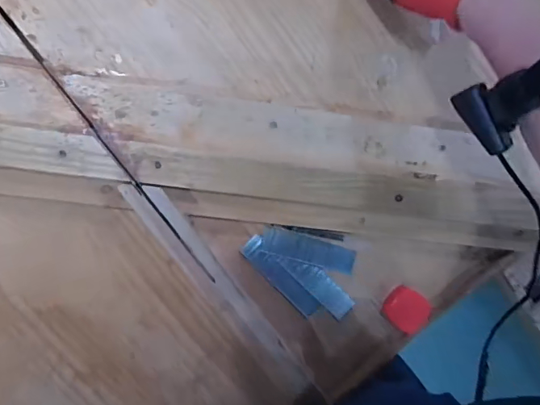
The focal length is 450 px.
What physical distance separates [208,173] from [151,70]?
13.0 centimetres

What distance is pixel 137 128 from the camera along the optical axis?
45.5 centimetres

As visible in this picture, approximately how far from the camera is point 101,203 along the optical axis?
18.14 inches

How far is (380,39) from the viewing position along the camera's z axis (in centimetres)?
52.5

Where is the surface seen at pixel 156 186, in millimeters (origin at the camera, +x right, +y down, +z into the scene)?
(-116, -16, 449)

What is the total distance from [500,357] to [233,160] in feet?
1.664

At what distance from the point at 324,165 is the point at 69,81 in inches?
11.15

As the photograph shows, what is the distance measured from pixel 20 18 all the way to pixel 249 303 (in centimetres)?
38.3

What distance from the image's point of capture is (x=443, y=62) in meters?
0.527

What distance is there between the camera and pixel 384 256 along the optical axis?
54.2 cm

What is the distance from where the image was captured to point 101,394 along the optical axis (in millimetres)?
495

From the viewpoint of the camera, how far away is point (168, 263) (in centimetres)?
49.1

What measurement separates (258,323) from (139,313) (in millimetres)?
134

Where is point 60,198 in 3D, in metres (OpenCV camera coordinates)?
(-0.223, -0.005, 0.463)

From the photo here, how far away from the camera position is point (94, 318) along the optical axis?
1.597ft

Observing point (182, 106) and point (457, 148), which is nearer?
point (182, 106)

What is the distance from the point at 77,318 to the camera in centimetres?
48.4

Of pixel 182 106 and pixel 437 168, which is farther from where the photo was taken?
pixel 437 168

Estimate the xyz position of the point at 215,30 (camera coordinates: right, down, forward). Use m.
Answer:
(-0.060, -0.187, 0.483)

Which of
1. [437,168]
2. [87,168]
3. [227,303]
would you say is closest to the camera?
[87,168]

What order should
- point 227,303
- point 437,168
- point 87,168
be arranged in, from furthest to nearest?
point 437,168, point 227,303, point 87,168

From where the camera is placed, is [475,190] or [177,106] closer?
[177,106]

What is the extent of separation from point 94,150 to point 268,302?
0.260 m
